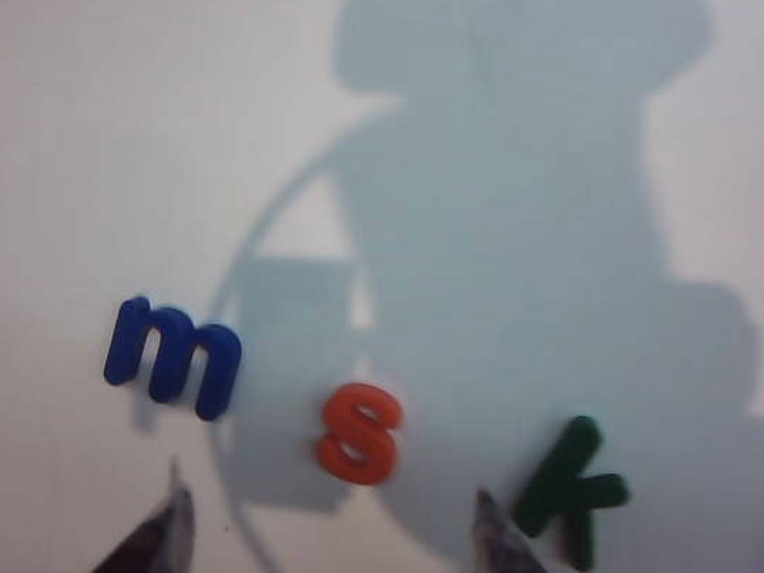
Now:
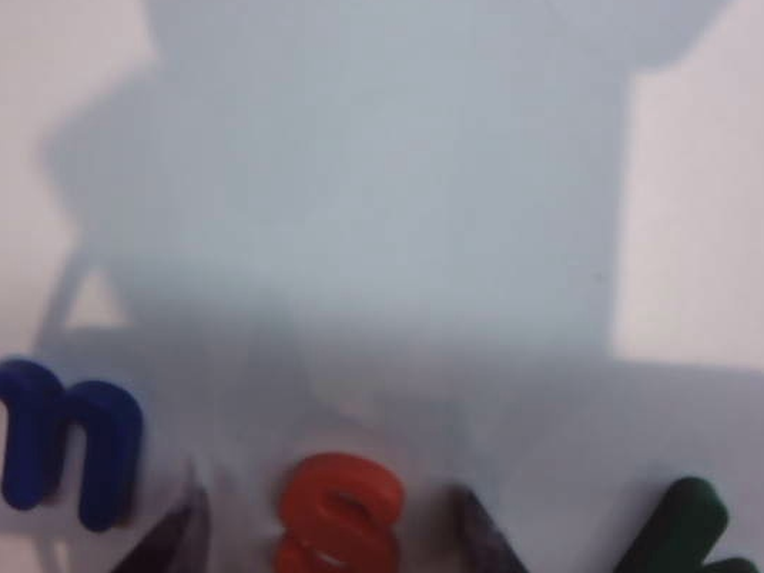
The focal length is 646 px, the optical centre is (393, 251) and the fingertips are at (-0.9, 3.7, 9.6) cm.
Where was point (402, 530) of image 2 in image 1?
[399, 435]
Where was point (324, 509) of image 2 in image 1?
[352, 417]
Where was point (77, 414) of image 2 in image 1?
[203, 343]
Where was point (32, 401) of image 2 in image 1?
[174, 332]
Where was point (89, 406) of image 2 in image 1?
[211, 339]
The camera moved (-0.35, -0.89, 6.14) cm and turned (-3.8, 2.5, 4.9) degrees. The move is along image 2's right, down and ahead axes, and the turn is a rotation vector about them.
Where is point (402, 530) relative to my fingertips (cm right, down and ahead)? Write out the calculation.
Match in image 1: (399, 435)
Lens distortion: small
With the camera's turn undone = (399, 435) rotated by (3.8, -2.5, -4.9) degrees = (385, 390)
Parallax in y = 390 - 530 = -140 px
Pixels from centre = 390 - 251 = 139 px
Depth = (focal length * move down - pixels from centre * move ahead) / parallax = (646 * (-0.89) - 139 * 6.14) / (-140) = (-574.94 - 853.46) / (-140) = -1428.4 / (-140) = 10.2 cm
Right of the camera = (x - centre x) * depth / focal length = (402 - 393) * 10.2 / 646 = 0.1 cm
Down from the camera = (y - centre y) * depth / focal length = (530 - 251) * 10.2 / 646 = 4.4 cm
Offset = (right, down, depth) - fingertips = (0.1, 4.4, 10.2) - (-0.9, 3.7, 9.6) = (1.0, 0.7, 0.6) cm
Between the fingers? yes
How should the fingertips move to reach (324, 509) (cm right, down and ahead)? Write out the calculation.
Match in image 1: (352, 417)
Lens distortion: small
With the camera's turn undone = (352, 417) rotated by (3.8, -2.5, -4.9) degrees = (337, 377)
Parallax in y = 377 - 509 = -132 px
Pixels from centre = 377 - 251 = 126 px
Depth = (focal length * move down - pixels from centre * move ahead) / parallax = (646 * (-0.89) - 126 * 6.14) / (-132) = (-574.94 - 773.64) / (-132) = -1348.58 / (-132) = 10.2 cm
Right of the camera = (x - centre x) * depth / focal length = (324 - 393) * 10.2 / 646 = -1.1 cm
Down from the camera = (y - centre y) * depth / focal length = (509 - 251) * 10.2 / 646 = 4.1 cm
Offset = (right, down, depth) - fingertips = (-1.1, 4.1, 10.2) - (-0.9, 3.7, 9.6) = (-0.2, 0.4, 0.6) cm
Between the fingers? yes
